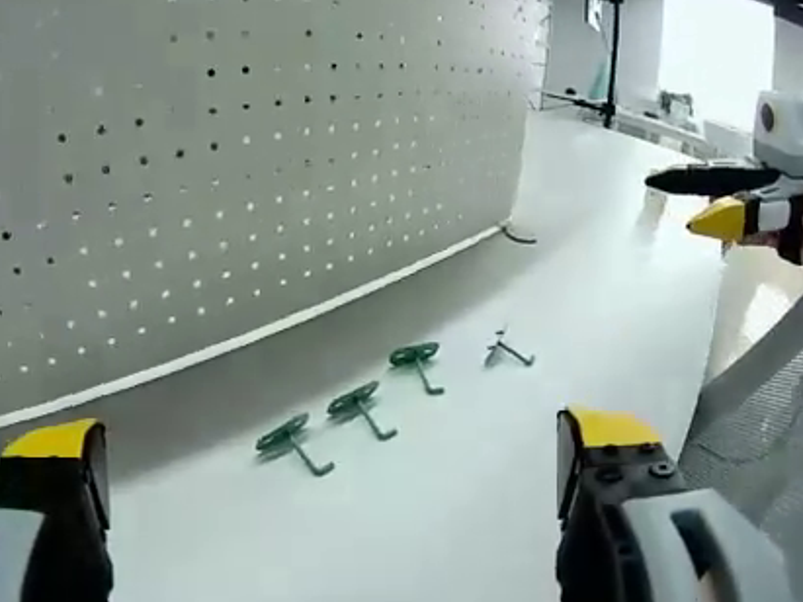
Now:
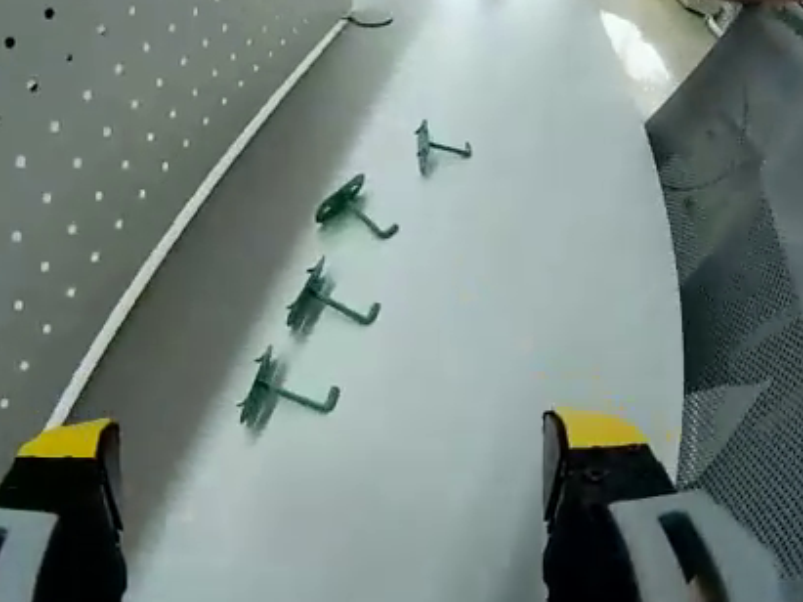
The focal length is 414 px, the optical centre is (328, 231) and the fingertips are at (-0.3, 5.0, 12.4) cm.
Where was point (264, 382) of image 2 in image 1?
[289, 433]
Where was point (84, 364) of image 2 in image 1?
[159, 368]
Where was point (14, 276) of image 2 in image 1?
[142, 286]
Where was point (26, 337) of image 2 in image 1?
[125, 326]
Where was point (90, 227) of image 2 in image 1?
[210, 290]
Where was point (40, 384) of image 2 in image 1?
[116, 359]
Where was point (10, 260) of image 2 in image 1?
[145, 275]
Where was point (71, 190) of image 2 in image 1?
[213, 258]
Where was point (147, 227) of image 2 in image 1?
[247, 315]
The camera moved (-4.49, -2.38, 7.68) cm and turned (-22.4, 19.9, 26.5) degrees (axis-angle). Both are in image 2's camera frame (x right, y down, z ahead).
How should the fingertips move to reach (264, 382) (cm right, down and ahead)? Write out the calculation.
Same point in image 1: (289, 433)
Lens distortion: too large to triangulate
Depth by eye ≈ 20.4 cm
Right of the camera ≈ -3.4 cm
Down from the camera ≈ 7.9 cm
From the fingertips = (right, down, depth) - fingertips = (-3.4, 7.9, 20.4) - (-0.3, 5.0, 12.4) = (-3.1, 2.9, 8.0) cm
If I closed now, would that point be between the fingertips? no
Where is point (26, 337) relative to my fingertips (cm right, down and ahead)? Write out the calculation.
Same point in image 1: (125, 326)
Lens distortion: too large to triangulate
Depth by eye ≈ 17.3 cm
Right of the camera ≈ -16.2 cm
Down from the camera ≈ 5.7 cm
From the fingertips = (right, down, depth) - fingertips = (-16.2, 5.7, 17.3) - (-0.3, 5.0, 12.4) = (-15.9, 0.7, 4.9) cm
If I closed now, would that point be between the fingertips? no
